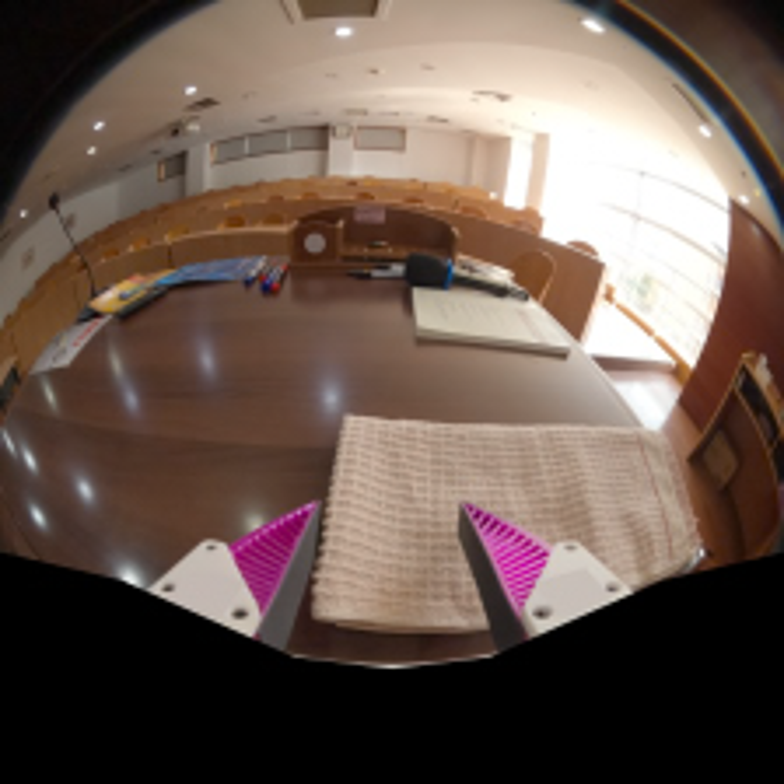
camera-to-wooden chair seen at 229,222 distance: 2729 millimeters
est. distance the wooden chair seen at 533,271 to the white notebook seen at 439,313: 1802 millimeters
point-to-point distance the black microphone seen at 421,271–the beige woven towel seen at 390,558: 517 millimeters
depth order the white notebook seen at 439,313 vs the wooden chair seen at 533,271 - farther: the wooden chair
